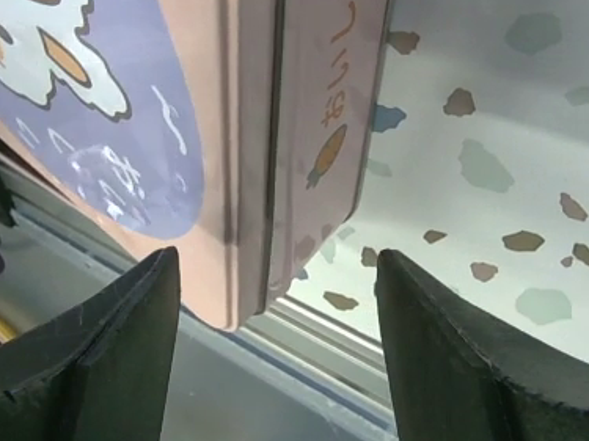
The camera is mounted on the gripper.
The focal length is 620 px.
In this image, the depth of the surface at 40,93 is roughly 7.3 inches.
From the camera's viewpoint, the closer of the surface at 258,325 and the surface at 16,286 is the surface at 258,325.
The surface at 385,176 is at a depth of 8.5 inches.
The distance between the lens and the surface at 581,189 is 6.9 inches.
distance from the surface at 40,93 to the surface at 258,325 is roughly 7.9 inches
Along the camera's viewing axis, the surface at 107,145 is 6.9 inches out.
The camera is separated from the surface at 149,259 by 5.3 inches.
